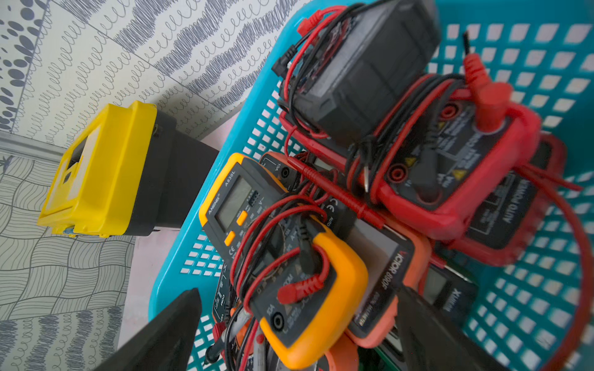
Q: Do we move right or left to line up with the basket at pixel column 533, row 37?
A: The basket at pixel column 533, row 37? right.
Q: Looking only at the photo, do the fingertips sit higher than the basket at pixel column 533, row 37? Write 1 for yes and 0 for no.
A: 0.
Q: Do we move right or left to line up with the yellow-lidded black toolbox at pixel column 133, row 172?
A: The yellow-lidded black toolbox at pixel column 133, row 172? left.
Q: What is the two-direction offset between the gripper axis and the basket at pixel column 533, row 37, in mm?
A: To center the basket at pixel column 533, row 37 on the tool axis, the gripper moves 125 millimetres to the right and 102 millimetres up.
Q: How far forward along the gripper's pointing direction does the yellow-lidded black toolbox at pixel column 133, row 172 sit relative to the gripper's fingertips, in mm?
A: About 180 millimetres along the axis.
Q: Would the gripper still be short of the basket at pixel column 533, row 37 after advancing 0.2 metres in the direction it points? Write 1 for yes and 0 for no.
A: 0
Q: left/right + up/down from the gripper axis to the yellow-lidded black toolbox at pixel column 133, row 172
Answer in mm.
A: Shift 210 millimetres to the left and 22 millimetres down.
